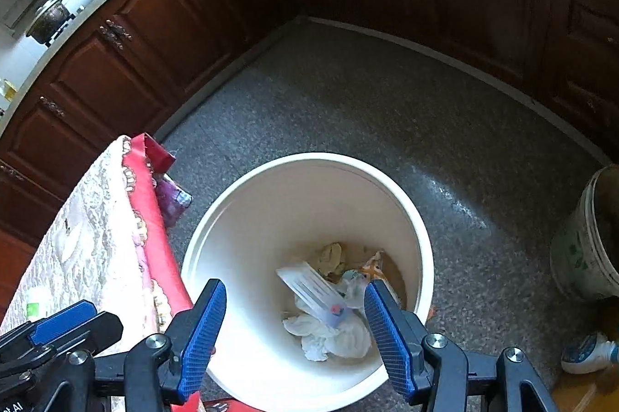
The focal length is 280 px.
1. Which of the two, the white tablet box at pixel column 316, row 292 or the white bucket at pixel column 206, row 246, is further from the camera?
the white tablet box
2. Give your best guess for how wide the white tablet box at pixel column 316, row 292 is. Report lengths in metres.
~0.051 m
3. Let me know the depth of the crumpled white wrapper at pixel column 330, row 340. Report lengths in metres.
~0.422 m
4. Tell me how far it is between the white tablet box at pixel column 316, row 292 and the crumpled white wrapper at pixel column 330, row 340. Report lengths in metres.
~0.083 m
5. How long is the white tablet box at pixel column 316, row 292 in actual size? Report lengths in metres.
~0.123 m
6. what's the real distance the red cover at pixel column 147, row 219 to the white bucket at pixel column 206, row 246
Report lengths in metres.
~0.081 m
